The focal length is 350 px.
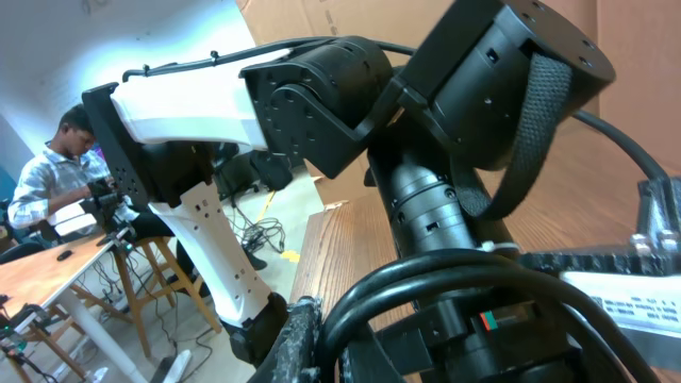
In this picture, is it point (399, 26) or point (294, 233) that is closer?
point (399, 26)

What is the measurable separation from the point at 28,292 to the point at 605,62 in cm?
199.1

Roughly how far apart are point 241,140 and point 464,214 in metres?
0.157

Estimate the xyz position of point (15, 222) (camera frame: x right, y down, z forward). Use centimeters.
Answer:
(-155.8, 16.1, 165.7)

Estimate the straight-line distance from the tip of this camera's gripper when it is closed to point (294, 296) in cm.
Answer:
67.8

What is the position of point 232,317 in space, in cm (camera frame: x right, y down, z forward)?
(-13.7, 16.6, 44.8)

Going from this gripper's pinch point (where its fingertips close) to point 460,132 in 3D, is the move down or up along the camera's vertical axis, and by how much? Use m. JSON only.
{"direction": "up", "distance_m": 0.061}

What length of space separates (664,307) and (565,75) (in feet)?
0.259

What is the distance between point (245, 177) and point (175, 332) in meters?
2.195

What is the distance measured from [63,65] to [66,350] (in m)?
2.858

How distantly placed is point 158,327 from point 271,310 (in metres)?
2.405

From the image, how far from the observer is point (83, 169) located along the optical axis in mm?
1899

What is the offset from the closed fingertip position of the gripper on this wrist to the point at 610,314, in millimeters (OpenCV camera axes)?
(78, 1, 3)

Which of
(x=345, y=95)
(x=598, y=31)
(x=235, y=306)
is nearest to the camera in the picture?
(x=345, y=95)

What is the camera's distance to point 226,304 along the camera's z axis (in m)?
0.445

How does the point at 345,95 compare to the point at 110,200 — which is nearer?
the point at 345,95

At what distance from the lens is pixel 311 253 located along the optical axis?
0.866 m

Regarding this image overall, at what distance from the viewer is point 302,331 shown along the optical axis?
7.3cm

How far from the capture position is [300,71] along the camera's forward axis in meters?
0.182

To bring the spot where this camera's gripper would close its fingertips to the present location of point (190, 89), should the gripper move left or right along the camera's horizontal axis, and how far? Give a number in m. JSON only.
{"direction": "left", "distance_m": 0.109}

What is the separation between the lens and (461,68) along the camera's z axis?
0.148 meters

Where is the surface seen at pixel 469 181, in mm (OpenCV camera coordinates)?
(66, -4, 172)

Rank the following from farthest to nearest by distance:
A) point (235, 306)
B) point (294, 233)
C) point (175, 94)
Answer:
point (294, 233) → point (235, 306) → point (175, 94)

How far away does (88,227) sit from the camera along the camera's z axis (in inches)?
69.40

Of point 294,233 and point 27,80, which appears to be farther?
point 27,80

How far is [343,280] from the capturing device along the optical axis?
28.53 inches

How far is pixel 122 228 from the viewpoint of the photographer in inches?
69.97
